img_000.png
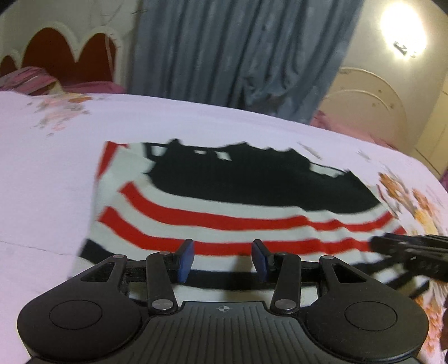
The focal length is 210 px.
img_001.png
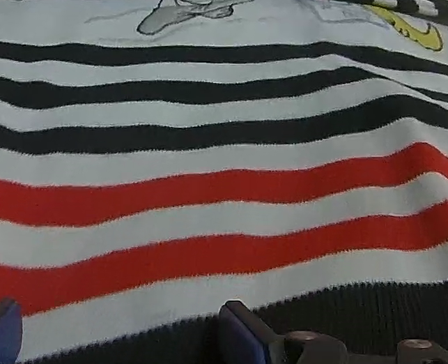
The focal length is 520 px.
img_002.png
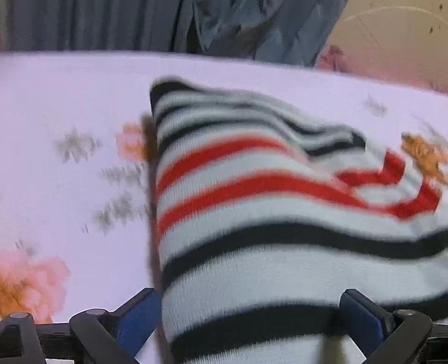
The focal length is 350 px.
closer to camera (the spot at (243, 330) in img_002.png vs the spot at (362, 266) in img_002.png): spot at (243, 330) in img_002.png
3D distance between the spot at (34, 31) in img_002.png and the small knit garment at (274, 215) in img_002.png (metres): 1.48
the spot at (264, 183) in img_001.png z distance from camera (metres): 0.21
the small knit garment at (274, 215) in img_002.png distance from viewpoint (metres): 0.18
